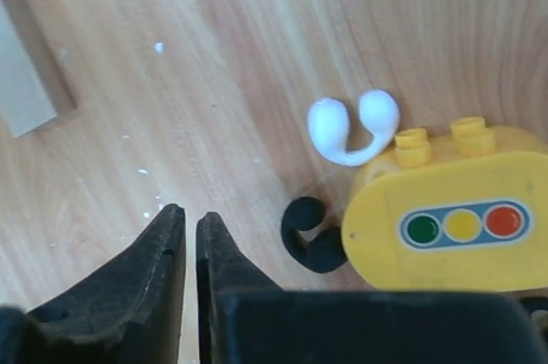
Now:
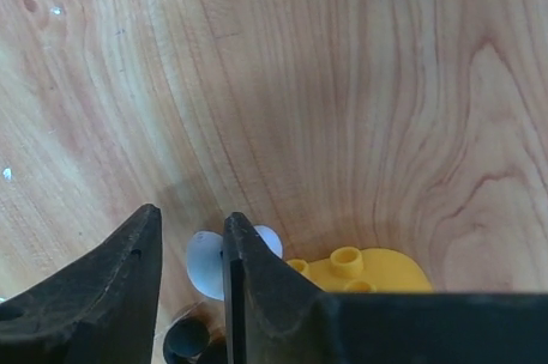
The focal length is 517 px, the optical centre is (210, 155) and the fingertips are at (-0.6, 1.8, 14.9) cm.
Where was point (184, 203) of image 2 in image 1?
[308, 75]
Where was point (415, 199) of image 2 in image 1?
out of view
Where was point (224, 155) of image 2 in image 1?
[346, 24]
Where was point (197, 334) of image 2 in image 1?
[314, 208]
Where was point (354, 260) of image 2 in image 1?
[480, 136]
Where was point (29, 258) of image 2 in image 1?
[169, 129]
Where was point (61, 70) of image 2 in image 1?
out of view
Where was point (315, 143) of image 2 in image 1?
[436, 9]
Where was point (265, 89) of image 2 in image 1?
out of view
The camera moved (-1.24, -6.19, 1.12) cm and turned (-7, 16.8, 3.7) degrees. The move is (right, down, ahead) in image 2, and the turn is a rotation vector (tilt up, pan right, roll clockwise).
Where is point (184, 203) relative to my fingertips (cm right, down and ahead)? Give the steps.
Same point in image 1: (308, 75)
Lens distortion: small
Without the rotation = (308, 75) rotated by (7, -16.8, -3.7) degrees = (148, 8)
Parallax in y = 8 - 203 = -195 px
Pixels from centre = 8 - 155 = -147 px
Depth = (focal length * move down - pixels from centre * move ahead) / parallax = (517 * (-6.19) - (-147) * 1.12) / (-195) = (-3200.23 - (-164.64)) / (-195) = -3035.59 / (-195) = 15.6 cm
Right of the camera = (x - centre x) * depth / focal length = (184 - 210) * 15.6 / 517 = -0.8 cm
Down from the camera = (y - centre y) * depth / focal length = (203 - 155) * 15.6 / 517 = 1.4 cm
From the fingertips = (right, down, depth) - fingertips = (-0.8, 1.4, 15.6) - (-0.6, 1.8, 14.9) = (-0.2, -0.4, 0.7) cm
Would the fingertips close on that exact spot? maybe
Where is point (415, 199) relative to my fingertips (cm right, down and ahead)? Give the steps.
Same point in image 1: out of view, so can't triangulate
Depth by eye ≈ 15.3 cm
Right of the camera = (x - centre x) * depth / focal length = (415 - 210) * 15.3 / 517 = 6.1 cm
Down from the camera = (y - centre y) * depth / focal length = (199 - 155) * 15.3 / 517 = 1.3 cm
From the fingertips = (right, down, depth) - fingertips = (6.1, 1.3, 15.3) - (-0.6, 1.8, 14.9) = (6.7, -0.5, 0.4) cm
Would the fingertips close on that exact spot? no
